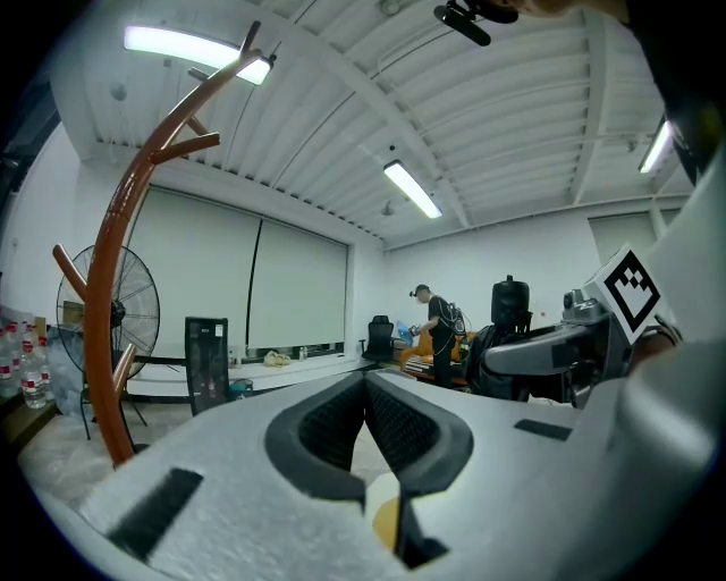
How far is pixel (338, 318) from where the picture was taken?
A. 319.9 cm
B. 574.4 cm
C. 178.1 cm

A

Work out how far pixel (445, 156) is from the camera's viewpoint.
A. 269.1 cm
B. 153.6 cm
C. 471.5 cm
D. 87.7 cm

B

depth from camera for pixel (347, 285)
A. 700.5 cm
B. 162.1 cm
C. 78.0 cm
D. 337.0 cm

D

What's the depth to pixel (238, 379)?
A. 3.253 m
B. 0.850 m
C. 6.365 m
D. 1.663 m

D

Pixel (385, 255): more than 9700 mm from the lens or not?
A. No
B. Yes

A

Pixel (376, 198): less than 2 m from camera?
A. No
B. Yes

A

